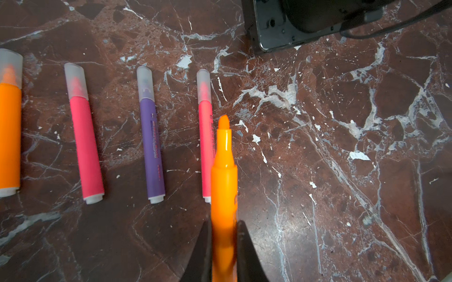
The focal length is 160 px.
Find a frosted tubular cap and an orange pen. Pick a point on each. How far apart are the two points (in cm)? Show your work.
Frosted tubular cap: at (76, 82), depth ~ 16.2 cm
Orange pen: at (223, 209), depth ~ 7.3 cm
Offset in the image plane ~ 17.4 cm
Depth offset = 16.2 - 7.3 = 8.9 cm
Distance = sqrt(offset in the image plane**2 + depth offset**2) = sqrt(17.4**2 + 8.9**2) = 19.5 cm
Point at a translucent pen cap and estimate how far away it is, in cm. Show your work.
Pixel: (143, 72)
Opposite edges: (143, 65), (146, 98)
Apparent span = sqrt((146 - 143)**2 + (98 - 65)**2) = 33 px
Actual span ~ 3.6 cm
Distance from the camera = focal length * actual span / apparent span = 160 * 3.6 / 33 = 17.5 cm
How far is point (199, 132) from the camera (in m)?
0.180
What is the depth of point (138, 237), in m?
0.151
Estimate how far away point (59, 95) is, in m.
0.169
